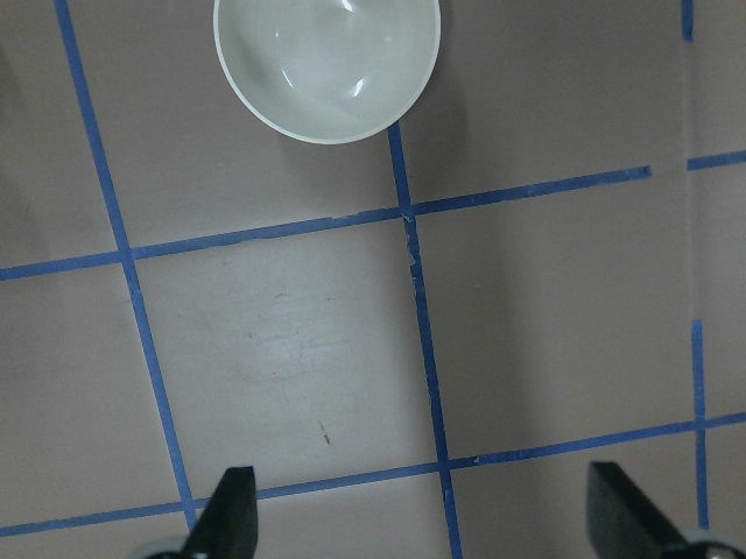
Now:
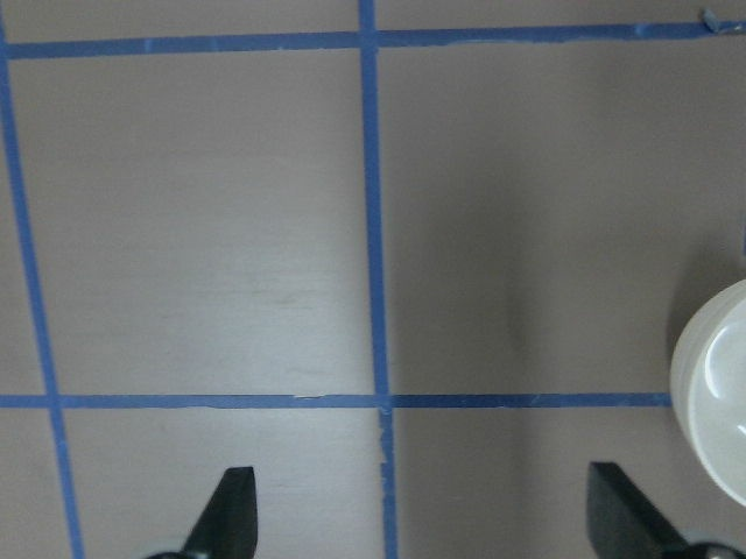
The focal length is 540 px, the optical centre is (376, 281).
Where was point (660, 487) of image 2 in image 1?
[585, 272]
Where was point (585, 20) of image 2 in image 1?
out of view
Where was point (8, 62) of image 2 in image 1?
out of view
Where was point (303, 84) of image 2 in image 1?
out of view
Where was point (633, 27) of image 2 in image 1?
out of view
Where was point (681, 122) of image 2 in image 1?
out of view
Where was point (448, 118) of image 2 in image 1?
out of view
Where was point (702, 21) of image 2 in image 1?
out of view
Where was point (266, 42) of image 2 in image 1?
out of view
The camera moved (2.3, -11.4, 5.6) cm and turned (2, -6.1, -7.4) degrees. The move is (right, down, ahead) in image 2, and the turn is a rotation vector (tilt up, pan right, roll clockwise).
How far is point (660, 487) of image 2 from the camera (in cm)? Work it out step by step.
Same point in image 1: (585, 272)
Lens distortion: small
Corrected for the turn = (585, 272) rotated by (-2, 6.1, 7.4) degrees = (652, 323)
Shift in y = 323 − 487 = -164 px
Pixels from centre = 323 − 281 = 42 px
Depth = (focal length × move down − pixels from centre × move ahead) / shift = (540 × (-11.4) − 42 × 5.6) / (-164) = (-6156 − 235.2) / (-164) = -6391.2 / (-164) = 39.0 cm
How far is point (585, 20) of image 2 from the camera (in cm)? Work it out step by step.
Same point in image 1: out of view, so can't triangulate
Estimated depth ≈ 34.3 cm
